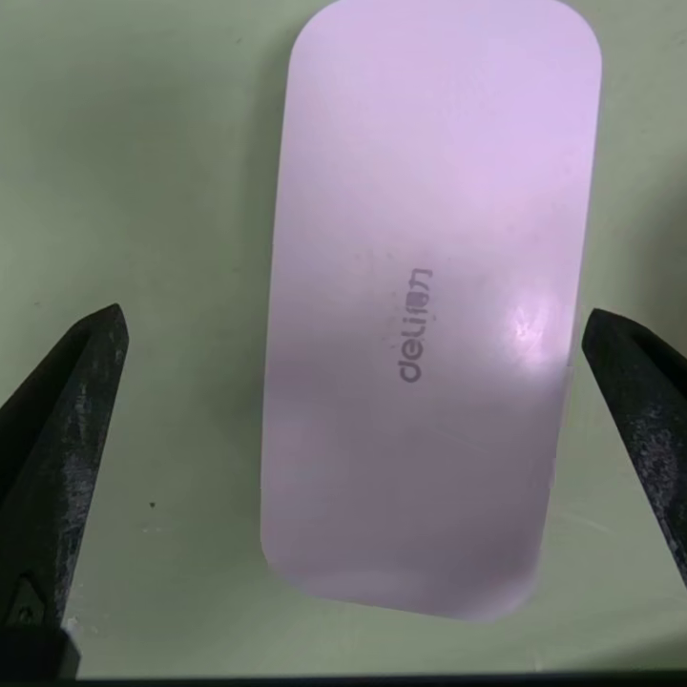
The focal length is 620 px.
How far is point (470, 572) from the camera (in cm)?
12.2
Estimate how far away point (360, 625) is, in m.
0.165
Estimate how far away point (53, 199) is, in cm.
16.6
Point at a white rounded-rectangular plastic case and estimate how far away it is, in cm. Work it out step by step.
Location: (446, 87)
Opposite edges: (271, 286), (573, 315)
Size in pixels = sqrt((573 - 271)^2 + (315 - 286)^2) = 303 px
Real size: about 5.7 cm
Distance = focal length * real size / size in pixels = 620 * 5.7 / 303 = 11.7 cm
